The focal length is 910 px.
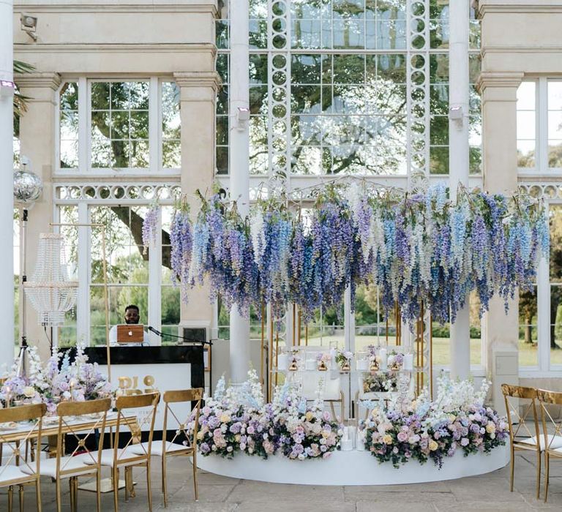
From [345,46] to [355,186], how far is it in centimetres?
431

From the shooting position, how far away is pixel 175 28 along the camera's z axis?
36.2 ft

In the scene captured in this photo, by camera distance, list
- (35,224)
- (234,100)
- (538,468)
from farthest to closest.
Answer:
(35,224), (234,100), (538,468)

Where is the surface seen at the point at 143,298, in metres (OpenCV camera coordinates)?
(-1.67, 0.52, 11.03)

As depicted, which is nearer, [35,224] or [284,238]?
[284,238]

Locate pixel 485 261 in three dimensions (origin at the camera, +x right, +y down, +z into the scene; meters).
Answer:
(1.69, 0.05, 7.47)

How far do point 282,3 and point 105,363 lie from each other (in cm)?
517

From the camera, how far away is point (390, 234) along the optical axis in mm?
7430

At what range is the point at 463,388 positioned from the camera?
732cm

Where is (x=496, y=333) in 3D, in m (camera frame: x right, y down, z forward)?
(2.57, 0.93, 10.80)

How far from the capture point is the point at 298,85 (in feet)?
36.8

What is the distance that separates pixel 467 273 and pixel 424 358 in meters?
3.27

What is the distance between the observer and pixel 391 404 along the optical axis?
717cm

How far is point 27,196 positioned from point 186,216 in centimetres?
313

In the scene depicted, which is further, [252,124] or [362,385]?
[252,124]

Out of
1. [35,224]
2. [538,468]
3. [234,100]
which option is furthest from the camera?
[35,224]

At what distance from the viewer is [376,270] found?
7.58 meters

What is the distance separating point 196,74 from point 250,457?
541cm

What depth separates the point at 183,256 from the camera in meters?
7.69

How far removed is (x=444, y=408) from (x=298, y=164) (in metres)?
4.76

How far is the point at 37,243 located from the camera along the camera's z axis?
1082 centimetres

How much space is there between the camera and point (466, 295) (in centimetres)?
788

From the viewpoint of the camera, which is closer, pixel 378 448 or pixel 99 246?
pixel 378 448
